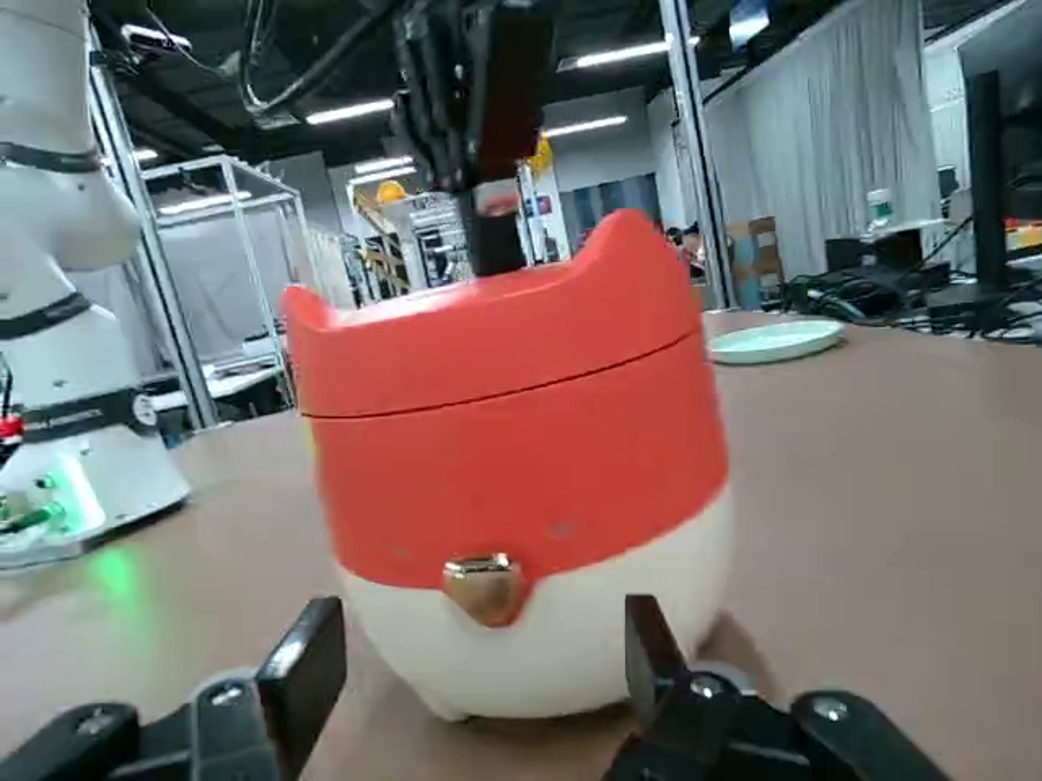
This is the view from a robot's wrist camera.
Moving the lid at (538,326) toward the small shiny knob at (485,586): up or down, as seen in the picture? down
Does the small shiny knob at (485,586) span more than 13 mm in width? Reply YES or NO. YES.
